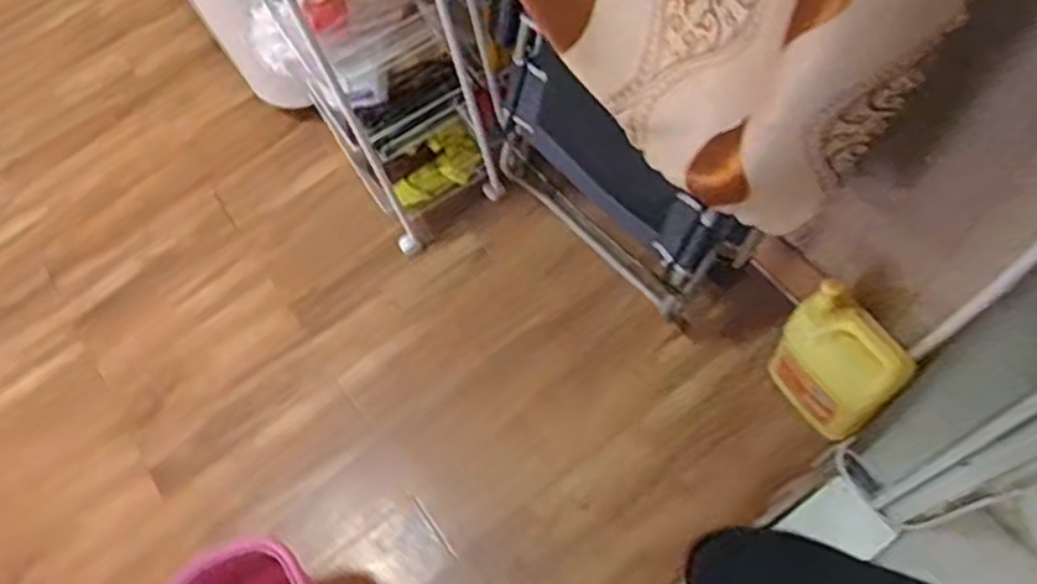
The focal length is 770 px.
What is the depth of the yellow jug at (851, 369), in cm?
124.5
